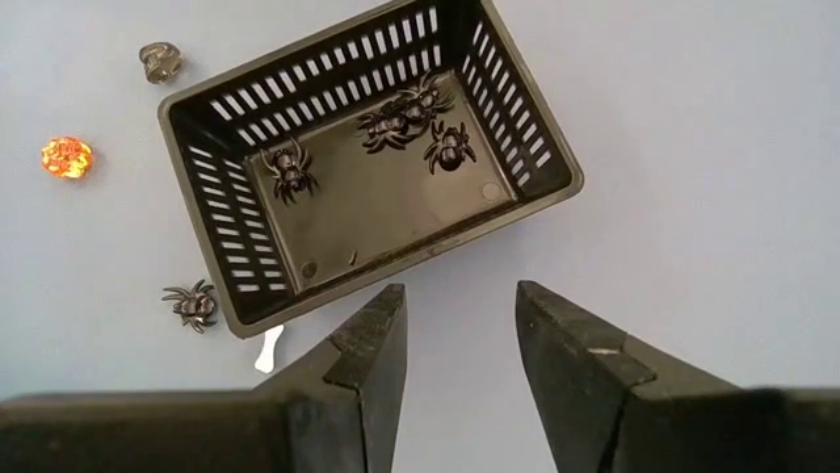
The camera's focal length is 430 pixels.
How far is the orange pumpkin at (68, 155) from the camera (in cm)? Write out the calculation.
True span ≈ 2.4 cm
Endpoints: (68, 137), (68, 179)
Apparent span = 179 − 137 = 42 px
Depth = focal length × true span ÷ apparent span = 430 × 2.4 ÷ 42 = 24.6 cm
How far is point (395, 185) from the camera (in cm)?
23.1
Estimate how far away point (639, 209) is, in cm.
22.3
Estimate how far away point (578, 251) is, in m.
0.221
